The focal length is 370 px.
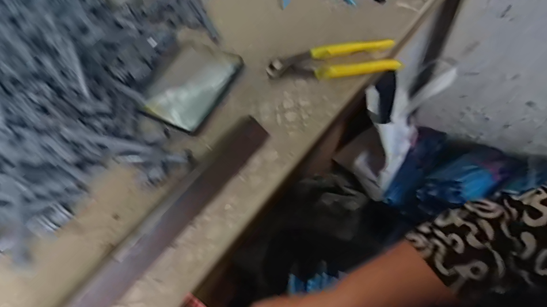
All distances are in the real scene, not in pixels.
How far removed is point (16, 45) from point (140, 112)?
17.9 cm

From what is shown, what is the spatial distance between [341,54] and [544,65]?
0.495 m

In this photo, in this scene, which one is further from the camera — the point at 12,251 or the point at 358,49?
the point at 358,49

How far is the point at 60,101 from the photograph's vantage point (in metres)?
0.451

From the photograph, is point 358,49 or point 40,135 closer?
point 40,135

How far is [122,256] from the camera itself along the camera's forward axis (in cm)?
36.6

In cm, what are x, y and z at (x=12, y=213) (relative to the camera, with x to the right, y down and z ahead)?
(-28.8, 6.6, 40.6)

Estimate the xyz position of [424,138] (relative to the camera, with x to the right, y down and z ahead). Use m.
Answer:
(0.421, -0.043, 1.027)

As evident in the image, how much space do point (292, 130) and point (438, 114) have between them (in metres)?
0.741

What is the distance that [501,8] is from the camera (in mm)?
667

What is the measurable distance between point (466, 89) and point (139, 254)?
0.837 meters

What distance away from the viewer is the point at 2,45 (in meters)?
0.465

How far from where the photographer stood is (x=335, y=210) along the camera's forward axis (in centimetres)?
98.7

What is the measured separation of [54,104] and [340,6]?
1.330 ft

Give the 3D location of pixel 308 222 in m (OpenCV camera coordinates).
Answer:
(0.093, 0.183, 0.976)

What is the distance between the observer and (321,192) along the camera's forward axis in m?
1.002

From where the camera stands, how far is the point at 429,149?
1008 mm

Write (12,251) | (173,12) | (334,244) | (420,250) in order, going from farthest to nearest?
(334,244) → (173,12) → (12,251) → (420,250)

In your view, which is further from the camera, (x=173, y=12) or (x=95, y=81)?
(x=173, y=12)

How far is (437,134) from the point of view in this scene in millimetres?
1050

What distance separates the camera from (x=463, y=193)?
2.666 ft

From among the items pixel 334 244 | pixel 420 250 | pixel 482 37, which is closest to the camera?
pixel 420 250

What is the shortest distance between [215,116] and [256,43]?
138mm
